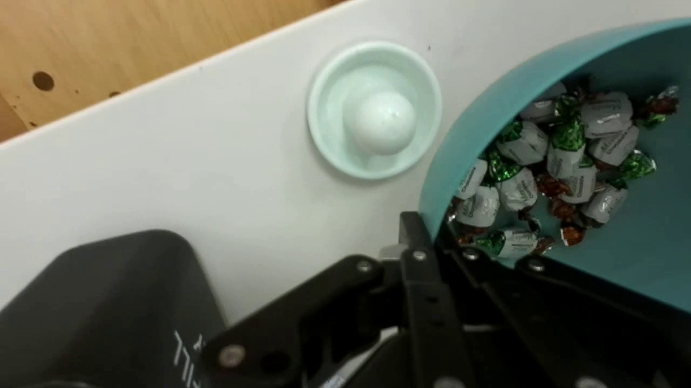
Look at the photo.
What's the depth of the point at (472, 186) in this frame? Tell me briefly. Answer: Depth: 17.8 cm.
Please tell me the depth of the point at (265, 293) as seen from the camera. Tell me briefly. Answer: 36.1 cm.
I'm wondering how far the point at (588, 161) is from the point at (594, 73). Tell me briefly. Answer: The distance is about 4.1 cm.
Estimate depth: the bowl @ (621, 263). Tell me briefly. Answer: I'd say 20.9 cm.
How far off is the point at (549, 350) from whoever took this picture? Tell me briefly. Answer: The camera is 7.8 cm from the point at (549, 350).
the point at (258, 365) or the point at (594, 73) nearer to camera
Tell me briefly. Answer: The point at (258, 365), I think.
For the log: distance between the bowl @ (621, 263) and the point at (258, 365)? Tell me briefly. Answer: My estimate is 20.6 cm.
